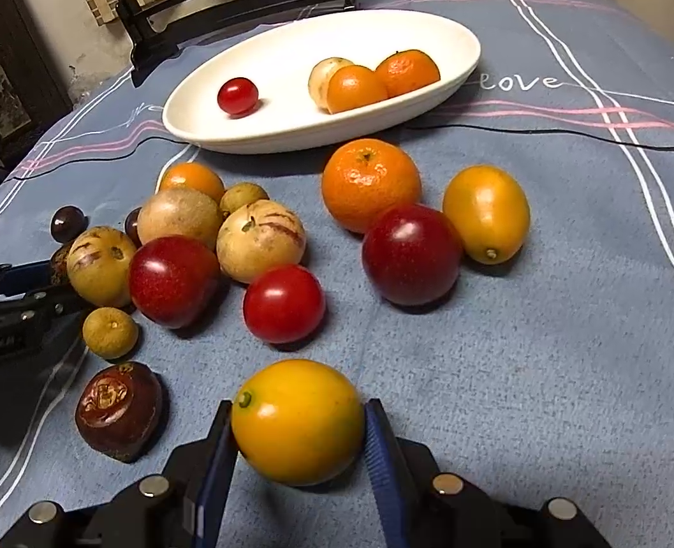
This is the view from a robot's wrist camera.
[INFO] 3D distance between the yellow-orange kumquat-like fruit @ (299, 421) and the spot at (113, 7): 1518 mm
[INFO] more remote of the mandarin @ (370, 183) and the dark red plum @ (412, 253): the mandarin
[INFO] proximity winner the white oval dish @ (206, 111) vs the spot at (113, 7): the white oval dish @ (206, 111)
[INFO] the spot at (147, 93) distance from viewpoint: 428 mm
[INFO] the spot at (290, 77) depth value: 319 mm
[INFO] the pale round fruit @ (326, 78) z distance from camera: 235 mm
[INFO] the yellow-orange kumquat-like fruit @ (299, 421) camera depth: 94 mm
